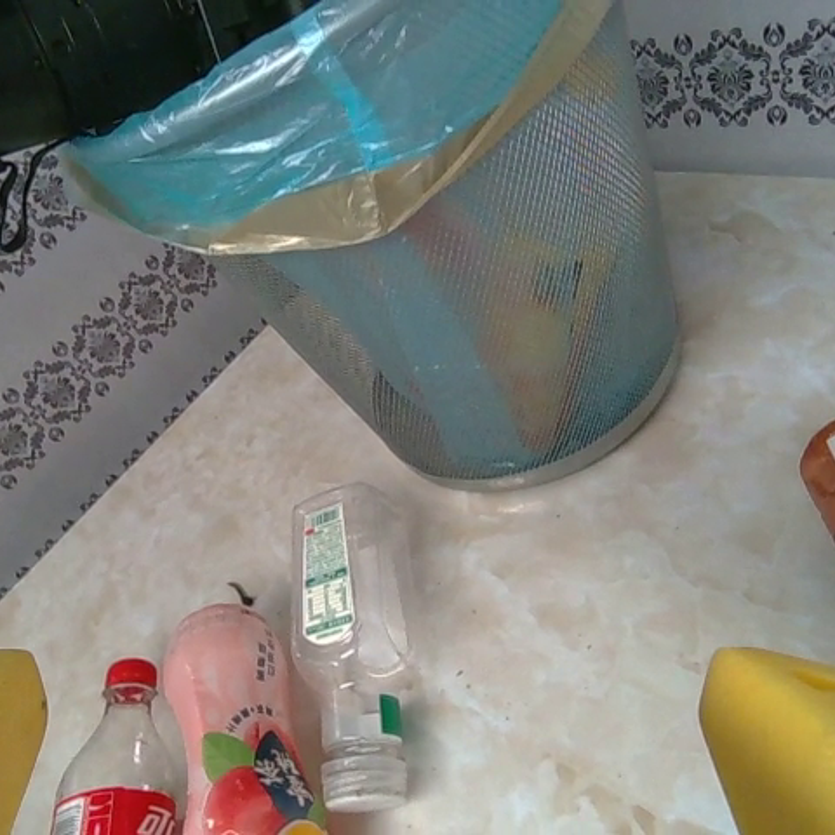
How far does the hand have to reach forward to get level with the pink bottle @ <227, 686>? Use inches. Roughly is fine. The pink bottle @ <227, 686>: 7 inches.
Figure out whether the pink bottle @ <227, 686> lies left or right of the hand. I'd say left.
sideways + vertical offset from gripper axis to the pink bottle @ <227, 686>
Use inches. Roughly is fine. It's 3 inches to the left and 8 inches down in the gripper's frame.
